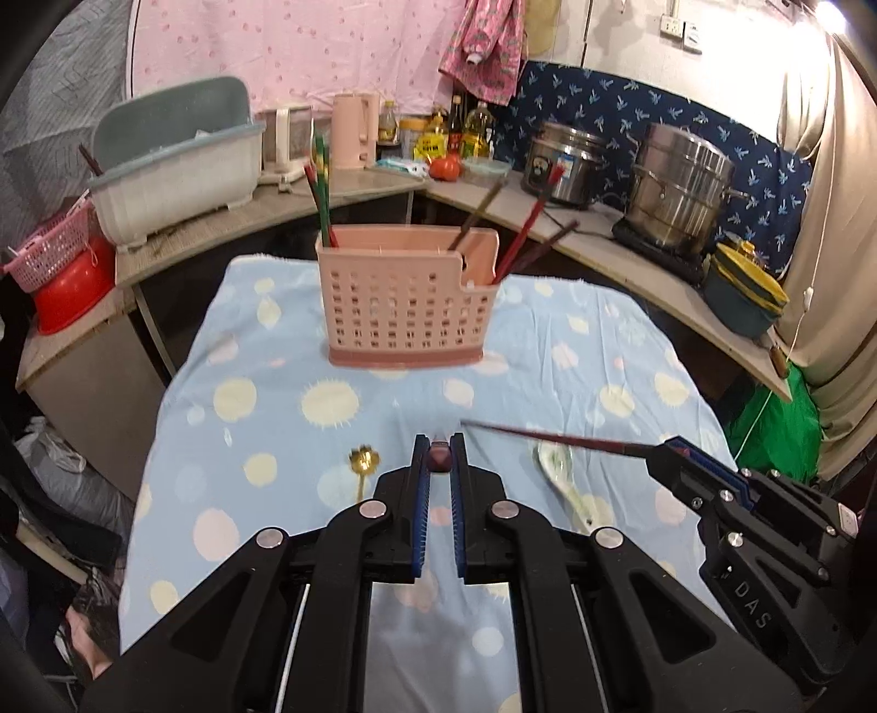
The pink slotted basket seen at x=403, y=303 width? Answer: 17.9 cm
